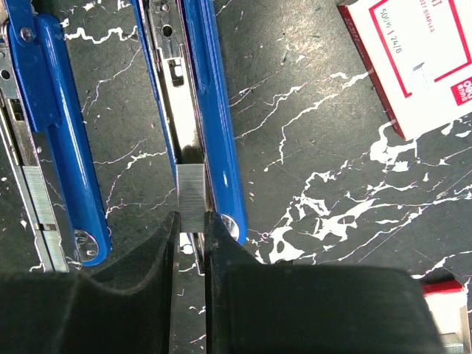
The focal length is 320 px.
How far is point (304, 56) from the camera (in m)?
0.144
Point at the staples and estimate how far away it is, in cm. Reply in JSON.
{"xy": [192, 198], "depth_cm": 14.4}
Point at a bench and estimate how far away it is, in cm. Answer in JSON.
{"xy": [340, 184], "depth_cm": 17.5}
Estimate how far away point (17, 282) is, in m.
0.033
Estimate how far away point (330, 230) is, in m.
0.191
